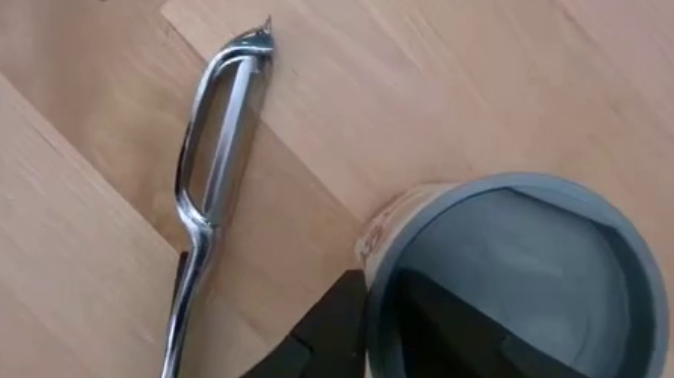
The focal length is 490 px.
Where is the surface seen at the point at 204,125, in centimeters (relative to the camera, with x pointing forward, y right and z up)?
(15.0, -4.0, 1.9)

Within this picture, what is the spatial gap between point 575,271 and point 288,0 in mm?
113

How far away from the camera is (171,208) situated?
6.02 inches

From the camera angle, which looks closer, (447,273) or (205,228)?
(447,273)

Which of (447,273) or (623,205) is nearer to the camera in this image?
(447,273)

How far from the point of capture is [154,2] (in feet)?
0.498

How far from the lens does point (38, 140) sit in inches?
5.96

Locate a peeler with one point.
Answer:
[207,167]

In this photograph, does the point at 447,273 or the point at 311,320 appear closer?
the point at 311,320

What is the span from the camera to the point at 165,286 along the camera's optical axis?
6.03 inches

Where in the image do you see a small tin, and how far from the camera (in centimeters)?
[511, 295], 11.5 centimeters

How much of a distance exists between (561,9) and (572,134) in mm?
40

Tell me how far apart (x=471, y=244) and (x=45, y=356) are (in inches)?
5.34

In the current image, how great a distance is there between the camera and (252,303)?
0.154 m

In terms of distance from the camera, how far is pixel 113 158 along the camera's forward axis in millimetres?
152

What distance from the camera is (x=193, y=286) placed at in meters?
0.143

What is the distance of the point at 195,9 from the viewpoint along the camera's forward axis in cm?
15.2

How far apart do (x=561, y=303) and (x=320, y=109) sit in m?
0.088

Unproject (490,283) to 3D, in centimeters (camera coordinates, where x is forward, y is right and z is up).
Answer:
(11.5, 3.7, -2.3)
